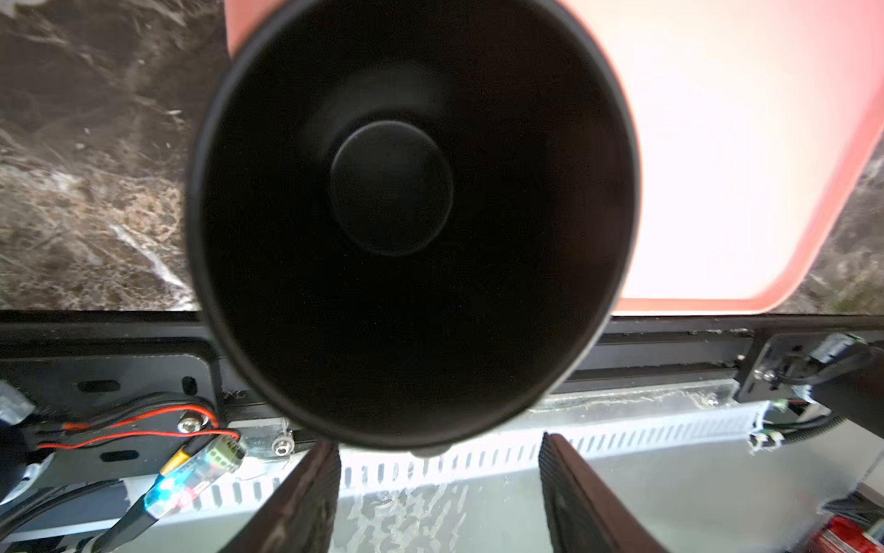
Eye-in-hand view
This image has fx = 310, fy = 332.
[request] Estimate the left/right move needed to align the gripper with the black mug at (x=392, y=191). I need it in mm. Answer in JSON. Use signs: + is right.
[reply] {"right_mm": -21}
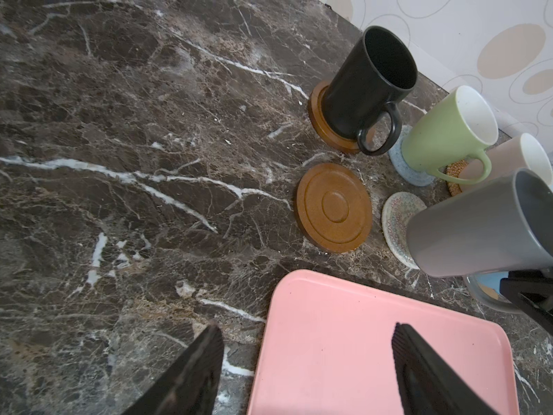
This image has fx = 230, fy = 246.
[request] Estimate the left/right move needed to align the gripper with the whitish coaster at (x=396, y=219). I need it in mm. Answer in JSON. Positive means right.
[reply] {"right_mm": 129}
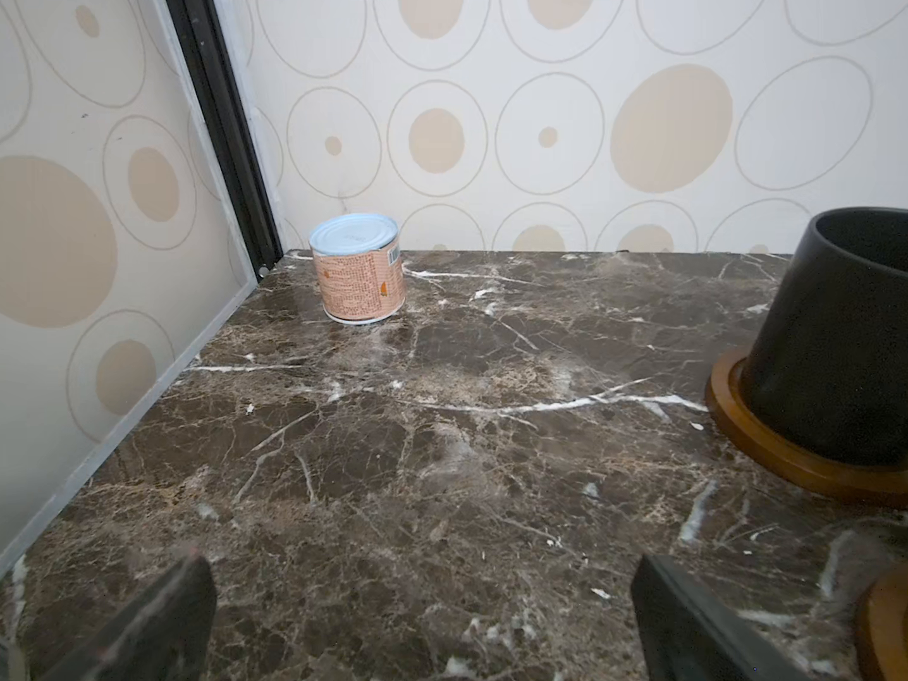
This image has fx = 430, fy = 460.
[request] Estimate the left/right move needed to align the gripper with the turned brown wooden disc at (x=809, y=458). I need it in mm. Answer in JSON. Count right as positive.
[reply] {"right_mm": 197}
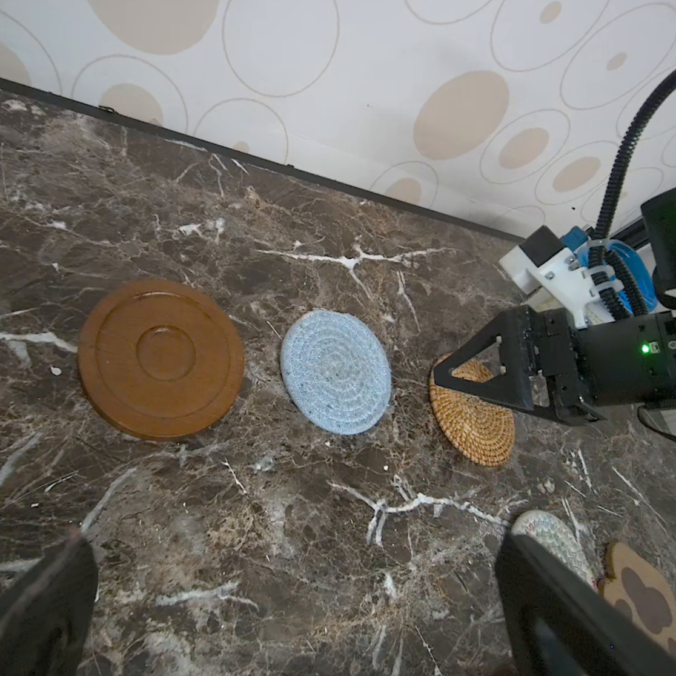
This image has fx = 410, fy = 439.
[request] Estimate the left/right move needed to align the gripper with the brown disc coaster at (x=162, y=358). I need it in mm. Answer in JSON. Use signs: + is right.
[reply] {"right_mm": -92}
